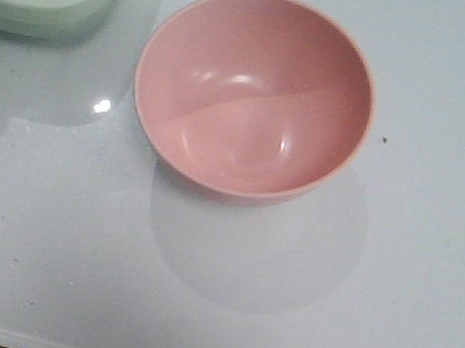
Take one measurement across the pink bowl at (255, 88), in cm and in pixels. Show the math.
True size ≈ 13.1 cm
Edges: (146, 48), (360, 143)
Size in the image = √((360 − 146)² + (143 − 48)²) = 234 px
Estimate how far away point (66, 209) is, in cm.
35.3
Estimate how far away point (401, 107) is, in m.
0.38
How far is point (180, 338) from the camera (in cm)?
32.6
